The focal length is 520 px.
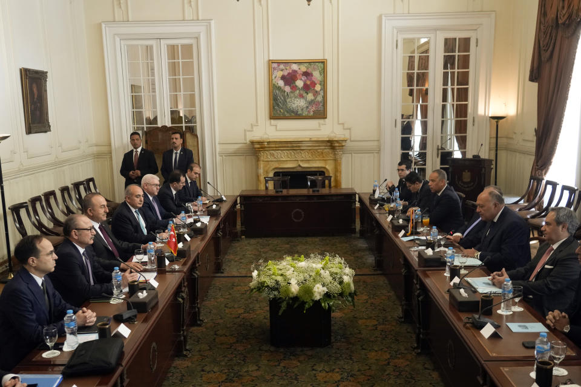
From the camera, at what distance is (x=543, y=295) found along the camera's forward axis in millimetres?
3814

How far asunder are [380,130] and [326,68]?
161 cm

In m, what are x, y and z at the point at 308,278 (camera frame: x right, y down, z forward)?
(0.15, 0.71, 4.37)

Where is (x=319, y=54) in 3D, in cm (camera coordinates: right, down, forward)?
(56, -267, 1002)

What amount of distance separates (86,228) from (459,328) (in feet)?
9.15

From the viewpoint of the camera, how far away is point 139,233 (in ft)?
19.0

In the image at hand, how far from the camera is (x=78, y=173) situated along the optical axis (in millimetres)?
9430

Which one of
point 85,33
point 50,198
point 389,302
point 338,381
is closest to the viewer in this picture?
point 338,381

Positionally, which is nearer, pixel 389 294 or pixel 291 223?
pixel 389 294

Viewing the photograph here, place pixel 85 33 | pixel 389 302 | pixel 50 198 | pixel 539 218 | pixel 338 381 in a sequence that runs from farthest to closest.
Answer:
pixel 85 33, pixel 50 198, pixel 539 218, pixel 389 302, pixel 338 381

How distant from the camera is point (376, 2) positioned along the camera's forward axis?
984cm

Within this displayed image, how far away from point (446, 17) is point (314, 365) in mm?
7769

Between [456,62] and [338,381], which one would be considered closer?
[338,381]

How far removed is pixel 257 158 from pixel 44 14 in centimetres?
433

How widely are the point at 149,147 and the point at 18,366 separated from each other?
754 centimetres

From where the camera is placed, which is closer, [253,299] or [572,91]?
[253,299]

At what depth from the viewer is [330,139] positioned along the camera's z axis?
10.0 m

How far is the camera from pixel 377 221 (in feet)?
21.9

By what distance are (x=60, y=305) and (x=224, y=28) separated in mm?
7504

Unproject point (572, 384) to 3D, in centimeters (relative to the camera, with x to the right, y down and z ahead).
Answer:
(136, 92, 252)

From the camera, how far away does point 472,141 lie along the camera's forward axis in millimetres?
10266

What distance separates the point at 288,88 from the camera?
1009cm

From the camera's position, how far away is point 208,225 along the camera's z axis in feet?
20.9
